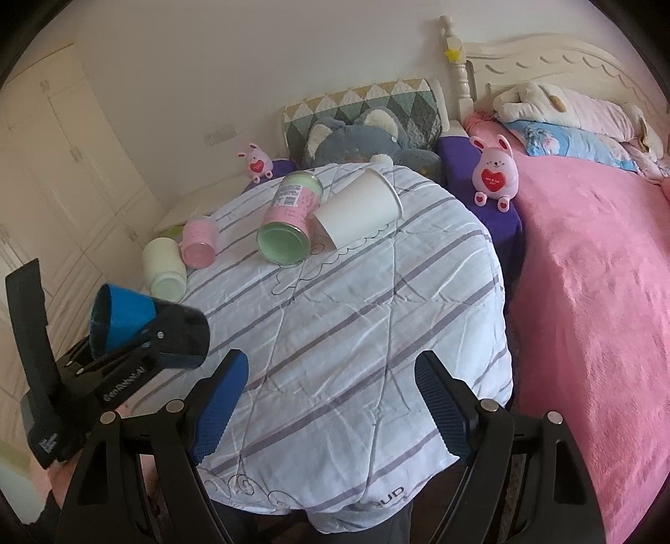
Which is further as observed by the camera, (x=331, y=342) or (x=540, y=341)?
(x=540, y=341)

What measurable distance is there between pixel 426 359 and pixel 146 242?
2249 mm

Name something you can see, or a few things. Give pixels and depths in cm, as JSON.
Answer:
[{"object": "striped cloth", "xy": [335, 314], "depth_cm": 24.4}]

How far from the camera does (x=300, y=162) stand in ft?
3.46

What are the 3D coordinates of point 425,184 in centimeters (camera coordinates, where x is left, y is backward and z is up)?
(-14.3, -35.2, 15.5)

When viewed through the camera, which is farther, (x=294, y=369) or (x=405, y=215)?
(x=405, y=215)

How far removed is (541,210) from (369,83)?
0.93m

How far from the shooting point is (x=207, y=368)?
25.0 cm

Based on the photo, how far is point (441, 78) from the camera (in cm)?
77.5

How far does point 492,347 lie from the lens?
19.8cm

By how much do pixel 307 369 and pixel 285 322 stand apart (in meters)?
0.06

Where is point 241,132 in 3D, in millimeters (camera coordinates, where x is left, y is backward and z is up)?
(505, -1215, 874)

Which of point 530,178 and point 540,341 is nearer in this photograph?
point 540,341

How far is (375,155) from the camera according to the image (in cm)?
82.5

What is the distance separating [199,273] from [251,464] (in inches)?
11.92

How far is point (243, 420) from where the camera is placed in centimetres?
19.7

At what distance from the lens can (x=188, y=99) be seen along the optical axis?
1.05m

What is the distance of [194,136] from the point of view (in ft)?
4.14
